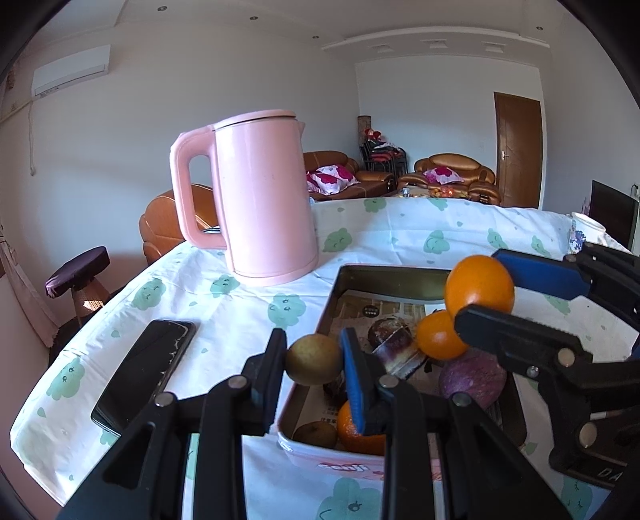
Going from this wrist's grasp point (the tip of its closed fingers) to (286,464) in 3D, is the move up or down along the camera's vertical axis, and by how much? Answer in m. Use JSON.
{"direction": "down", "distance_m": 0.091}

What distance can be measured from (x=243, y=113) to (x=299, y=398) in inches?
117.04

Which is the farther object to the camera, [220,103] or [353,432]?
[220,103]

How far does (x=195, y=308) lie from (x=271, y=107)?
311.5cm

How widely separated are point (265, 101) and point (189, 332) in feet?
10.256

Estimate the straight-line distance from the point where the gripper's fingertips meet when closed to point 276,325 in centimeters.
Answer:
13.1

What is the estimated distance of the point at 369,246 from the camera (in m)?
0.403

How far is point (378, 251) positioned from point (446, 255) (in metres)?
0.116

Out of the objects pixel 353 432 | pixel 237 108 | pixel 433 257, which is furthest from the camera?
pixel 237 108

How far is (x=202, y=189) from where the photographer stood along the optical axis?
1209 millimetres

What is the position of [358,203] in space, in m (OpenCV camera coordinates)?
(0.086, -0.135, 0.449)

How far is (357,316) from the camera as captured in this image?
253 mm

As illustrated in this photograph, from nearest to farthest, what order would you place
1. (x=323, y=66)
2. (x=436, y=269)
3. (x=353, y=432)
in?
(x=353, y=432)
(x=436, y=269)
(x=323, y=66)

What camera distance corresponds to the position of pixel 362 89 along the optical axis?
364.4 centimetres

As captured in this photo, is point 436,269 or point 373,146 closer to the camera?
point 436,269

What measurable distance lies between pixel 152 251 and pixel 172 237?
0.482 m

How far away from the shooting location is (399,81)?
3.180m

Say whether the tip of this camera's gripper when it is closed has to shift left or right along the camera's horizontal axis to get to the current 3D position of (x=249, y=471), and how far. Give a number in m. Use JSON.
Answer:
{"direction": "left", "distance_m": 0.042}

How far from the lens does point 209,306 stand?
294 mm

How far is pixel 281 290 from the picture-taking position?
1.031 feet

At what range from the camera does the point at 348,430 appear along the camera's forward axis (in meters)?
0.117

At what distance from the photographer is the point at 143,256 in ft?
6.216

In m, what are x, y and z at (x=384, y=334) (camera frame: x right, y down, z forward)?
(0.060, 0.051, 0.196)

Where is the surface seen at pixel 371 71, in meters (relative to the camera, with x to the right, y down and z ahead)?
(1.097, -3.819, 3.338)

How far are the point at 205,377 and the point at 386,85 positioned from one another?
496.1cm

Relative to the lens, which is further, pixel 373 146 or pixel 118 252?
pixel 373 146

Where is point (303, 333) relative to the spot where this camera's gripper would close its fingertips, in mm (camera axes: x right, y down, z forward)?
(-9, 25, 111)
